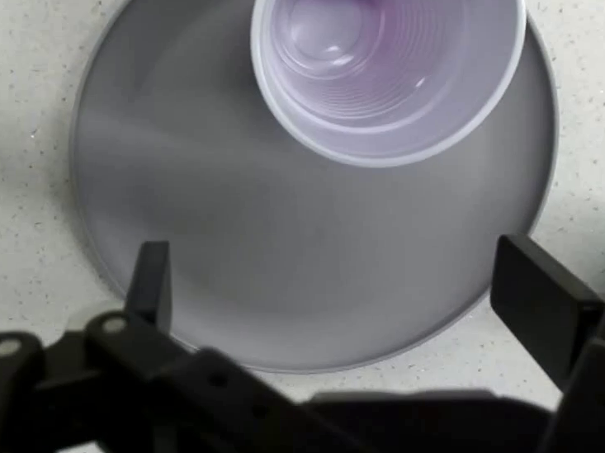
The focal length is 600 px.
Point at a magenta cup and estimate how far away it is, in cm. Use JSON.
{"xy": [388, 22], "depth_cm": 31.6}
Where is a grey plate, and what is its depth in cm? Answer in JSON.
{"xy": [333, 253], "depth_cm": 36.2}
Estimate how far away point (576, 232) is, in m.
0.36
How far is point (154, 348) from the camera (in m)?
0.10
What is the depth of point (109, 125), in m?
0.33
